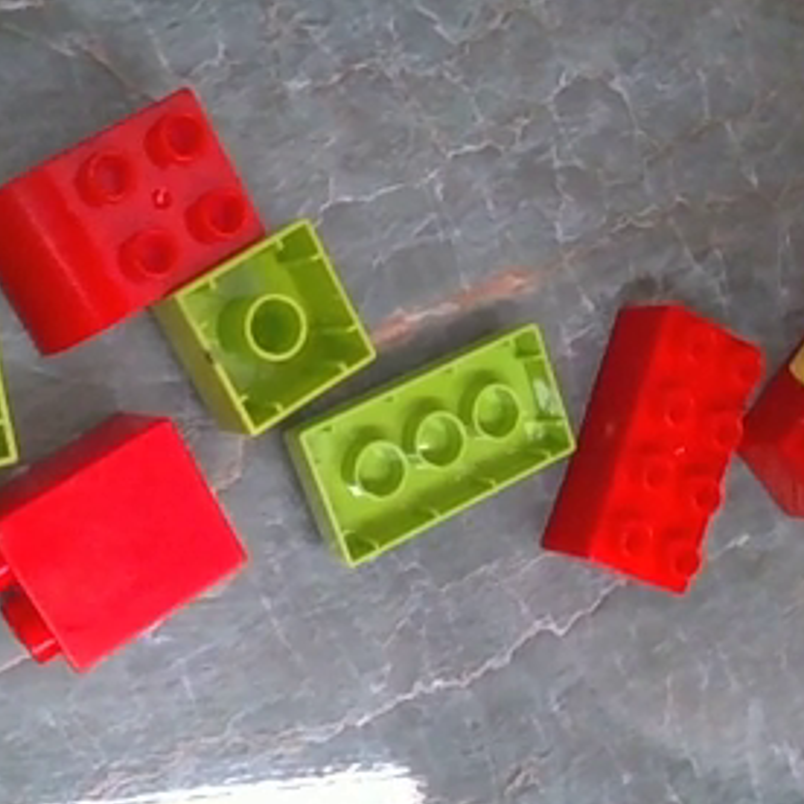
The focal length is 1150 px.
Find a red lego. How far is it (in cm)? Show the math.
Pixel: (141, 211)
Edge pixels: (0, 286), (228, 163)
Size in the image = √((228 - 0)² + (286 - 163)²) = 259 px
Real size ≈ 5.0 cm
Distance = focal length × real size / size in the image = 1150 × 5.0 / 259 = 22.2 cm
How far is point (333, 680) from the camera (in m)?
0.262
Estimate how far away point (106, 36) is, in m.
0.227
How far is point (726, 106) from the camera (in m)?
0.292
